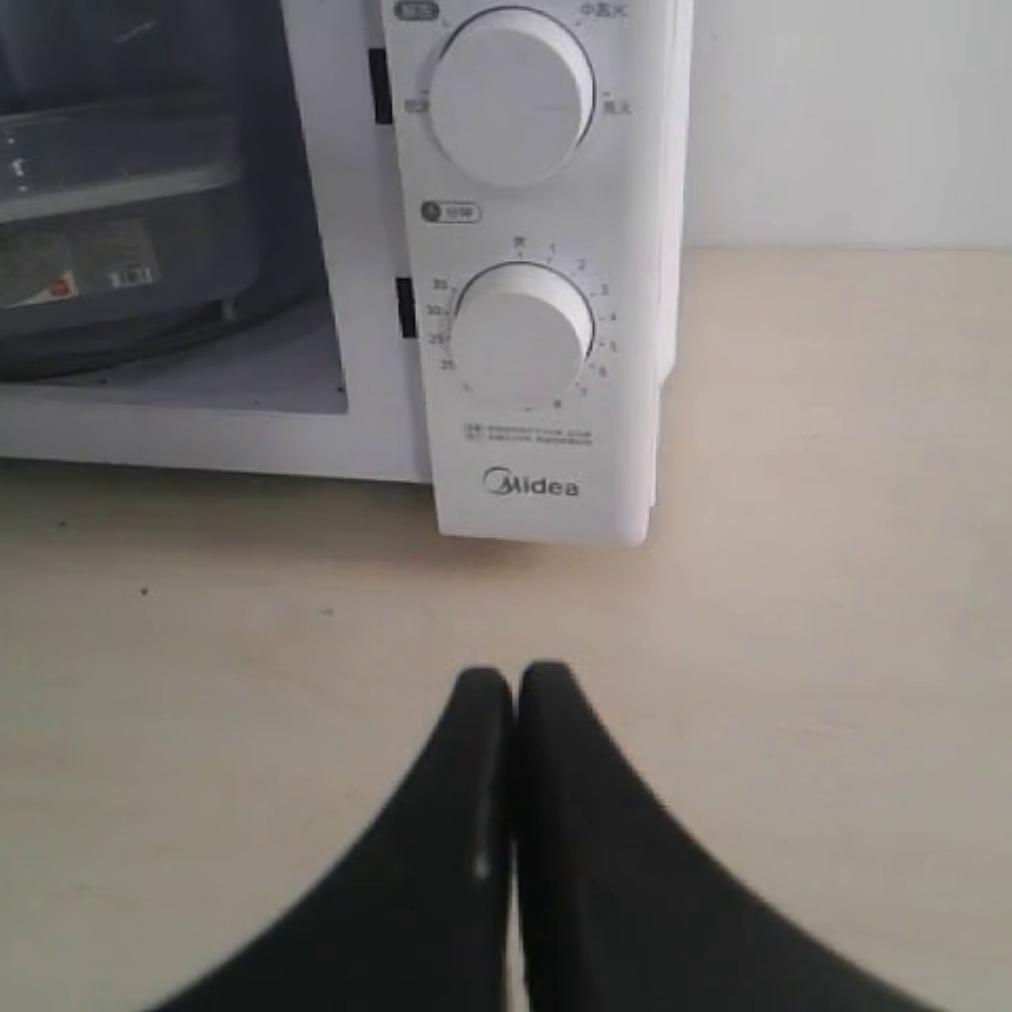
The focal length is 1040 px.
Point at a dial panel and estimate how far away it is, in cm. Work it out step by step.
Location: (532, 317)
Edges: (520, 264), (520, 407)
Apparent size = 407 - 264 = 143 px
Real size ≈ 4.8 cm
Distance = focal length * real size / apparent size = 1040 * 4.8 / 143 = 34.9 cm
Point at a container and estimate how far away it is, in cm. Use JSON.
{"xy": [45, 222], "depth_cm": 43.1}
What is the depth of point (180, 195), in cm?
44.0
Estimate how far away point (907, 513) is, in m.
0.432
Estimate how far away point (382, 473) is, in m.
0.425
